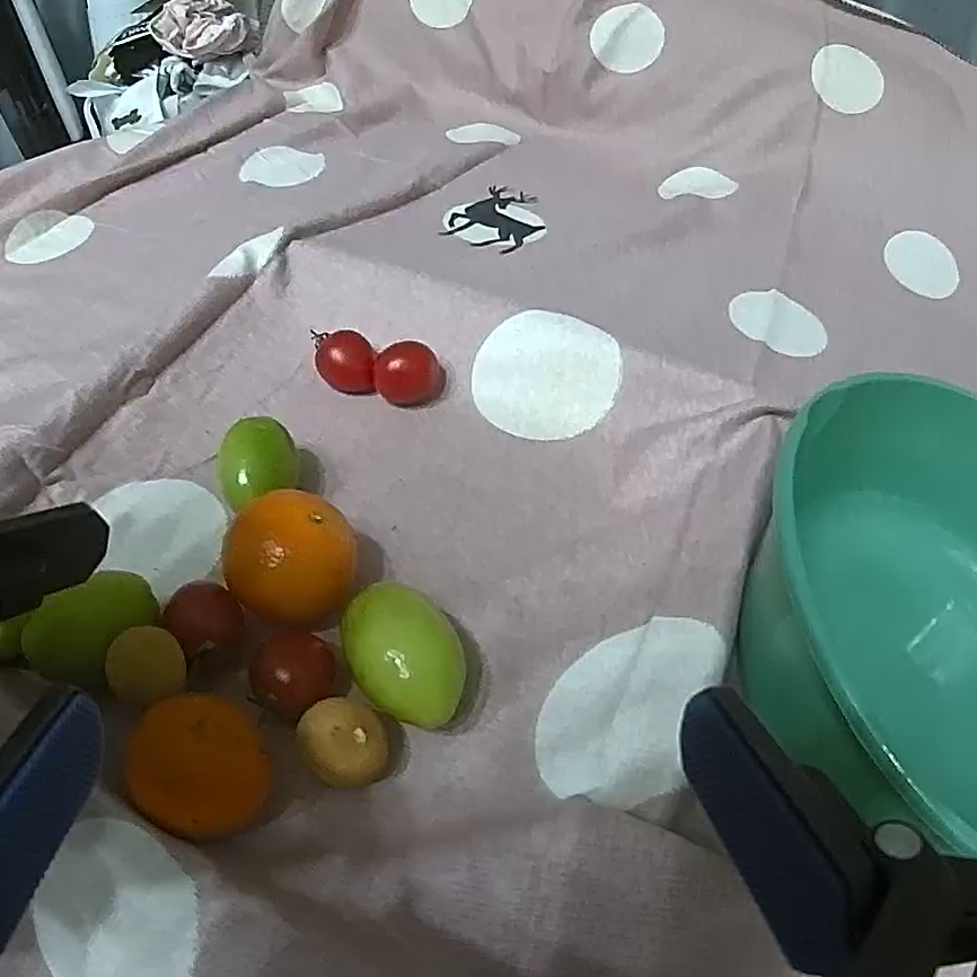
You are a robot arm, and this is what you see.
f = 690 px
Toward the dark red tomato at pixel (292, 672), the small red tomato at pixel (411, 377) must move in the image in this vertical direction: down.
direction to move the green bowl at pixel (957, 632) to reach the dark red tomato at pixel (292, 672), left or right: left
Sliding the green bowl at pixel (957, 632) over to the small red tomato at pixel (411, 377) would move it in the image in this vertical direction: up.
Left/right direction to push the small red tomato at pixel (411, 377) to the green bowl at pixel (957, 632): right.
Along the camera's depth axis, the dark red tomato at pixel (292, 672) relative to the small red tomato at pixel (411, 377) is closer.
